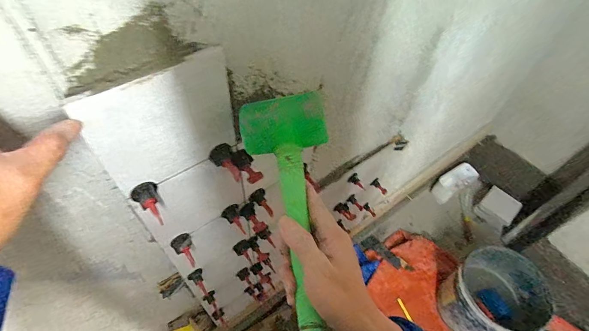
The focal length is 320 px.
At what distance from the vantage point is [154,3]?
0.275 metres

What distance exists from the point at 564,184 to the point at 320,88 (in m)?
1.591

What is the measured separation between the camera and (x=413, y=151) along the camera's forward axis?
118.2 cm

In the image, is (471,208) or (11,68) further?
(471,208)

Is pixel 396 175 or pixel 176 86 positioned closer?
pixel 176 86

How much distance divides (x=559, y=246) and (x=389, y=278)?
26.78 inches

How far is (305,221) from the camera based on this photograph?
1.163 feet

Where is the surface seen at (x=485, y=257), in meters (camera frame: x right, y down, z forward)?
(0.789, 0.381, 1.340)

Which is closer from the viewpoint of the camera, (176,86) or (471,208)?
(176,86)

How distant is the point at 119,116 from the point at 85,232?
195mm

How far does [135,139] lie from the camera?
0.331 meters

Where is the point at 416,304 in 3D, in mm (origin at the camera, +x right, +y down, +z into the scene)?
(544, 616, 1443)

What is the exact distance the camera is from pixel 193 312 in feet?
2.565

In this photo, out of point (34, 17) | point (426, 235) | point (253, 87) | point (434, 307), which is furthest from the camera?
point (426, 235)

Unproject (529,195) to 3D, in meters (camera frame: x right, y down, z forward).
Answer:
(1.193, 0.153, 1.646)

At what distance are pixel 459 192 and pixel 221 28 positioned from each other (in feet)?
5.736

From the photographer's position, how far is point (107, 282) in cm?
51.4

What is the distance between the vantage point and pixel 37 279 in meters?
0.424

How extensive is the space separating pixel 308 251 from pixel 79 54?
26.6 centimetres

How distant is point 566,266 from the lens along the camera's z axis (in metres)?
1.324

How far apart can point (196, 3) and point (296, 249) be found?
25.2 cm

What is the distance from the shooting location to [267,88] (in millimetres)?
434

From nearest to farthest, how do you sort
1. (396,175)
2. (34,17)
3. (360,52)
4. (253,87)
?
(34,17), (253,87), (360,52), (396,175)
